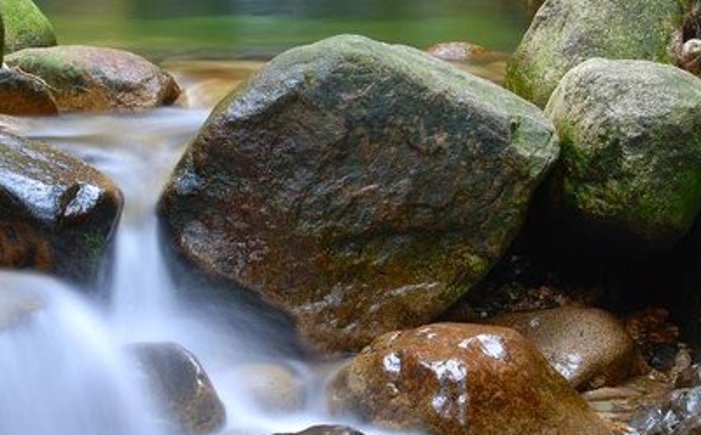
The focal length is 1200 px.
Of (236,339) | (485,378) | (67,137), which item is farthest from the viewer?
(67,137)

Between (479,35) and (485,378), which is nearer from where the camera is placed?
(485,378)

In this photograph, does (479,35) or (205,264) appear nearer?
(205,264)

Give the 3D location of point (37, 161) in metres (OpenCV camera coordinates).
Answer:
(-1.41, -0.25, 5.53)

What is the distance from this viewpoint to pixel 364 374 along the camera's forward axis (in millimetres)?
5141

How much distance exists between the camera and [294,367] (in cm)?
561

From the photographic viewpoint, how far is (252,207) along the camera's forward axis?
556cm

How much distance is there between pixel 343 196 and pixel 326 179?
117 millimetres

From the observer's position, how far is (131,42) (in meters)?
10.5

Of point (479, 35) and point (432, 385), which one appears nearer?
point (432, 385)

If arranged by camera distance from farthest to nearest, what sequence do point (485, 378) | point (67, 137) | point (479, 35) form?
point (479, 35), point (67, 137), point (485, 378)

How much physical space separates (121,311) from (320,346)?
94cm

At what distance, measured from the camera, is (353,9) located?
13680 millimetres

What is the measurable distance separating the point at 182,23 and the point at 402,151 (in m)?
6.82

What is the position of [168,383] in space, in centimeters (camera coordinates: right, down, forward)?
(-76, 69, 511)

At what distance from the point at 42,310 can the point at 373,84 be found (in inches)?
69.5

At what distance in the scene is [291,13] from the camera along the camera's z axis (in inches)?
518

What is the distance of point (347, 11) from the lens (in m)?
13.5

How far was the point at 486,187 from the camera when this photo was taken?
5.70 meters

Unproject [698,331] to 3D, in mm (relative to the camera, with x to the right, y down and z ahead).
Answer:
(1707, 559, 5841)

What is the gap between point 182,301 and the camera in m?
5.79

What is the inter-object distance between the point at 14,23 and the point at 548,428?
17.8ft

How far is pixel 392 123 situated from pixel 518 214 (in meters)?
0.79
